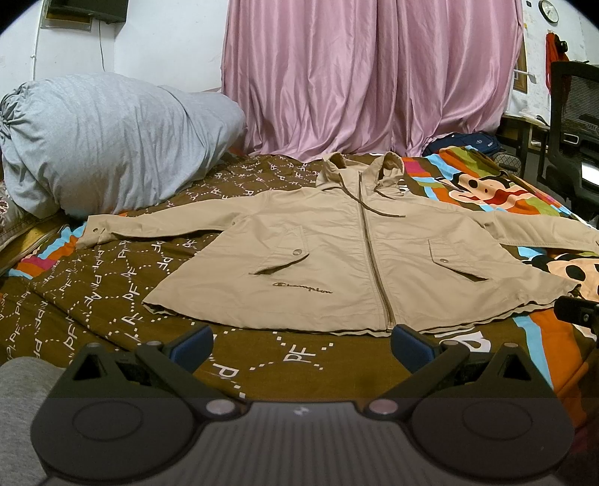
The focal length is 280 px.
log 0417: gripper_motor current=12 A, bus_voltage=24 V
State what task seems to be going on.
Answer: folding a jacket
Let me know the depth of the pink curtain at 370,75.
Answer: About 108.0 centimeters
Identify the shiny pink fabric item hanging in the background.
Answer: a curtain
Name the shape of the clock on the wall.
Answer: round
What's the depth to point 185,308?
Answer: About 30.9 centimeters
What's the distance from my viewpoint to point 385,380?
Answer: About 21.5 centimeters
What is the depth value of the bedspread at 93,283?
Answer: About 36.8 centimeters
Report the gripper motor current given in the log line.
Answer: 12 A
